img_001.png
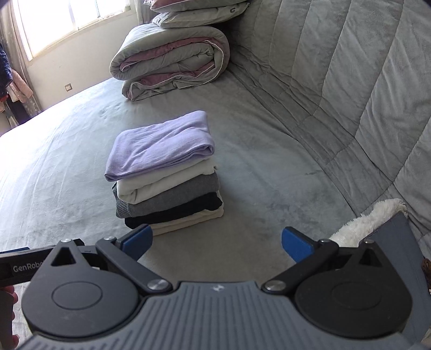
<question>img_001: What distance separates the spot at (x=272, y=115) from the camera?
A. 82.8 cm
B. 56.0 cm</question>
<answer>B</answer>
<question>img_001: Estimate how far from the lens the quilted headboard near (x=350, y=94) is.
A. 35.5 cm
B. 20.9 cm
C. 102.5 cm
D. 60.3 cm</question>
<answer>A</answer>
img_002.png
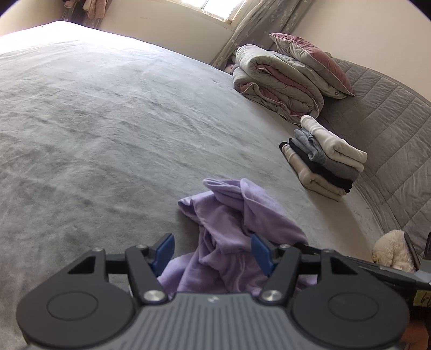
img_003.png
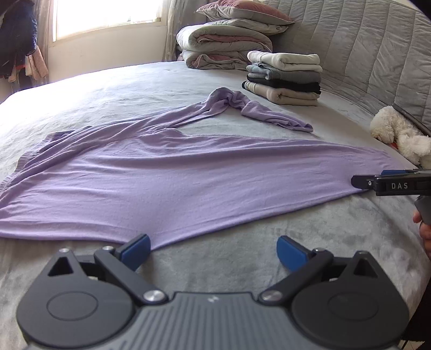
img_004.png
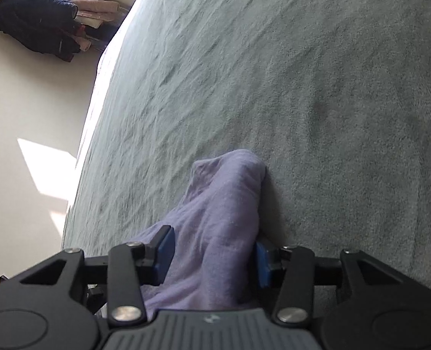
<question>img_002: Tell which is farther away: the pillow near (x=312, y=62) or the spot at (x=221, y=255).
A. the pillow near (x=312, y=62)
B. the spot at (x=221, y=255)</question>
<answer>A</answer>
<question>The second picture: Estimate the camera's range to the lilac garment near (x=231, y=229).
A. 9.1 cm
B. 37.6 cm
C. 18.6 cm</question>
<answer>C</answer>
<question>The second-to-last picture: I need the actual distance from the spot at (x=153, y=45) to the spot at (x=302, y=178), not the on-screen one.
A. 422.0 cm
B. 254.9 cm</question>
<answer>B</answer>
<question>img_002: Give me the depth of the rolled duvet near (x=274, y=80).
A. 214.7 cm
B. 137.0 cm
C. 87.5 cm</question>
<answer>C</answer>
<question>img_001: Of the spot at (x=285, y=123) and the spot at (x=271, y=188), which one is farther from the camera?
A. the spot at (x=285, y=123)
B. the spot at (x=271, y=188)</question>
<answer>A</answer>
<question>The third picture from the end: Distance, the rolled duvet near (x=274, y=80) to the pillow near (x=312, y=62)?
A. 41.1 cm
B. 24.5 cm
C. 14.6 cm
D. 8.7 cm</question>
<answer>B</answer>
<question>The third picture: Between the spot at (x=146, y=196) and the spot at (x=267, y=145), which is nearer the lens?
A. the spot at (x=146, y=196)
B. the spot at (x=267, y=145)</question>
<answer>A</answer>
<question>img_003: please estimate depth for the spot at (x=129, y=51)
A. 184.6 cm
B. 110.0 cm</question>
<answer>A</answer>
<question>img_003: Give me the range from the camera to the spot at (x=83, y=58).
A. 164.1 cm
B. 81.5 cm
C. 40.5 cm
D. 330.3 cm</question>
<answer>A</answer>
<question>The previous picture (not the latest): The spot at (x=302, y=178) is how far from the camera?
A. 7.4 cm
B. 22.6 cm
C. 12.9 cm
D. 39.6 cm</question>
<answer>B</answer>
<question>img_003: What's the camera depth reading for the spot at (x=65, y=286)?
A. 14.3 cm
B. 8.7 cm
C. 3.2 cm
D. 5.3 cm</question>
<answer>D</answer>
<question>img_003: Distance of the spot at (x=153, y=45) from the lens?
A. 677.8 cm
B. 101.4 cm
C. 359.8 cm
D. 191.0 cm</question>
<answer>D</answer>
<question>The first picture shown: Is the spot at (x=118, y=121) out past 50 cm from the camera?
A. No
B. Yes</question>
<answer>B</answer>
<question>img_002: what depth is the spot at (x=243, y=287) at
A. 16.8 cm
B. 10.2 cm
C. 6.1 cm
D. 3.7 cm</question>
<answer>A</answer>
